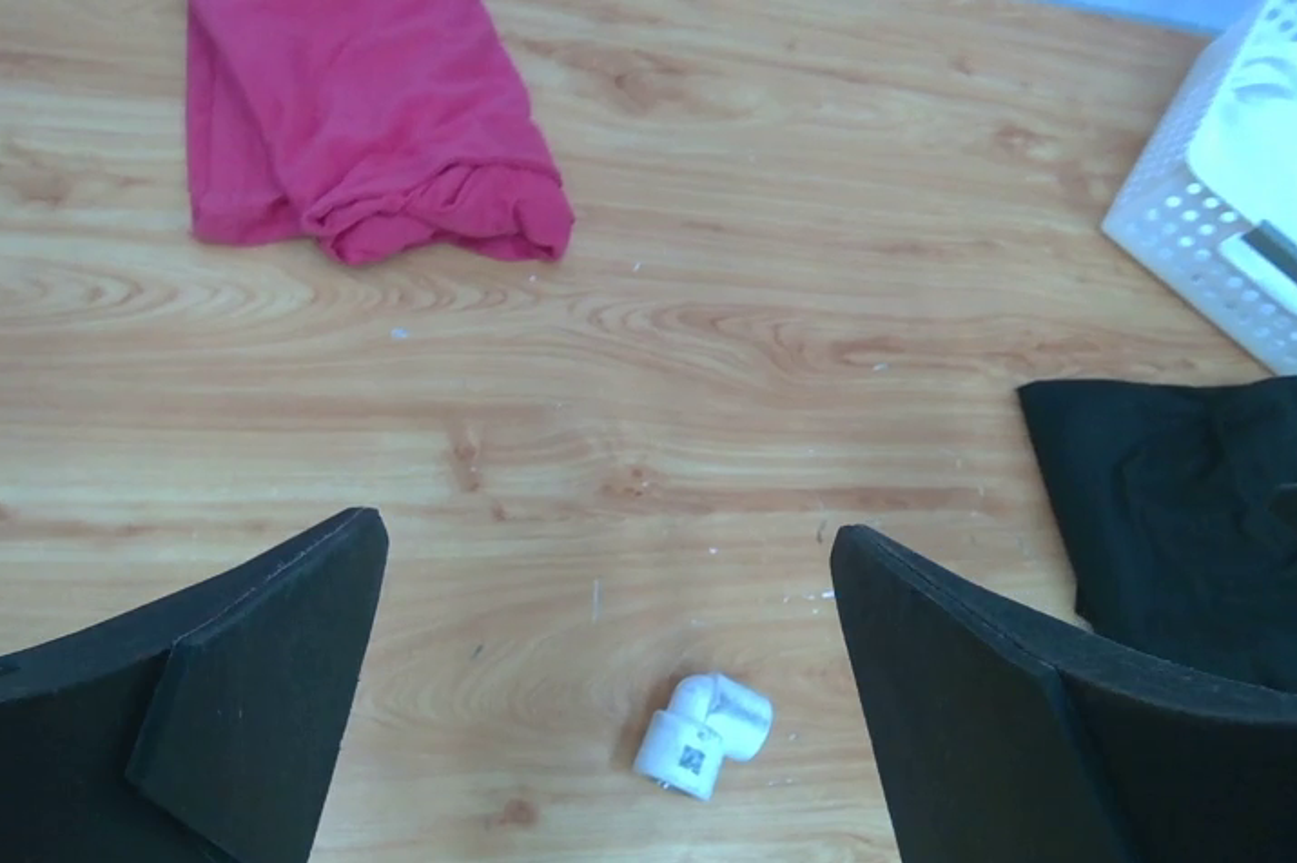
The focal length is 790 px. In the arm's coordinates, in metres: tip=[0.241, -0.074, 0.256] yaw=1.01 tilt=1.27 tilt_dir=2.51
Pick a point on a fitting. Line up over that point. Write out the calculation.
Fitting: pixel (702, 731)
Spot straight below the gripper: (485, 670)
Error right in the picture ≈ 0.096 m
Error up in the picture ≈ -0.026 m
Picture right, in the arm's axes = (cos(yaw), sin(yaw)) = (cos(1.01), sin(1.01)) = (0.532, 0.847)
Picture up, in the arm's axes = (-sin(yaw), cos(yaw)) = (-0.847, 0.532)
Move = error right * picture right + error up * picture up = 0.096 * (0.532, 0.847) + (-0.026) * (-0.847, 0.532) = (0.073, 0.067) m
Target = tip + move = (0.241, -0.074) + (0.073, 0.067) = (0.314, -0.007) m
Length of the move = sqrt(0.073^2 + 0.067^2) = 0.099 m
Lined up before the move (within 0.02 m)? 0.099 >= 0.02, so no
